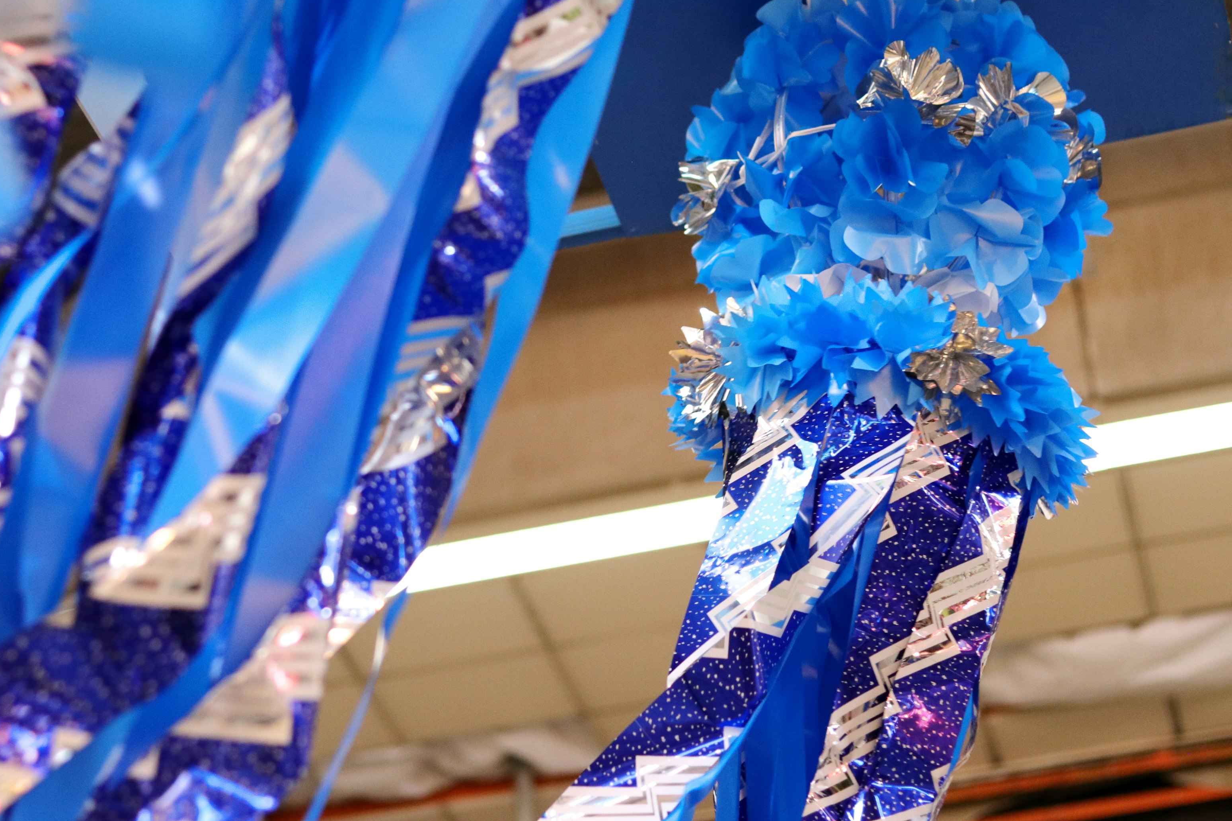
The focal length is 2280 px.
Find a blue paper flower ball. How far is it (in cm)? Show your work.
Pixel: (896, 148)
Edge pixels: (688, 136), (1098, 160)
Apparent size = sqrt((1098 - 688)^2 + (160 - 136)^2) = 411 px
Physical size: about 45.9 cm
Distance from the camera = focal length * physical size / apparent size = 2280 * 45.9 / 411 = 254.6 cm
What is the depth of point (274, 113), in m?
1.918
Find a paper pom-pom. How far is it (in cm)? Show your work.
Pixel: (878, 370)
Edge pixels: (685, 336), (1092, 412)
Apparent size = sqrt((1092 - 685)^2 + (412 - 336)^2) = 414 px
Physical size: about 45.1 cm
Distance from the camera = focal length * physical size / apparent size = 2280 * 45.1 / 414 = 248.4 cm
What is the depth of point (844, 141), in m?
2.528
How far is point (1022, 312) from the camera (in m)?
2.523
